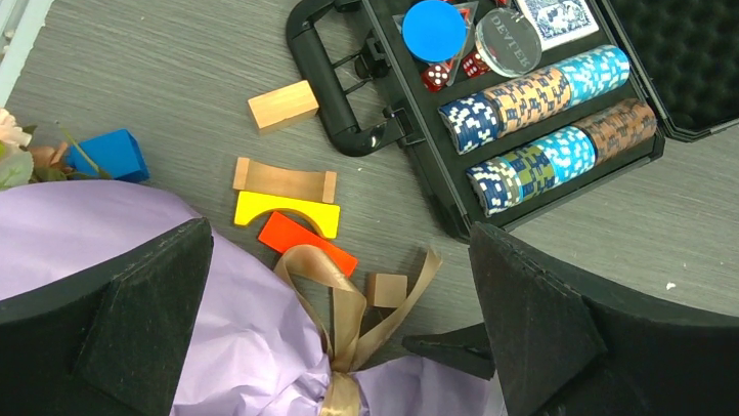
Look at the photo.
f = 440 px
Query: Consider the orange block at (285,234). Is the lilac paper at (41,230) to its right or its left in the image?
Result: left
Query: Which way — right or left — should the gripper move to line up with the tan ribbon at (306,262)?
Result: left
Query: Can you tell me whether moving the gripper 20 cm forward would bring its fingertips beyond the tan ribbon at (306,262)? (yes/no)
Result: Yes.
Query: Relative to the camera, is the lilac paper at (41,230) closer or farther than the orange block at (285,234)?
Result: closer
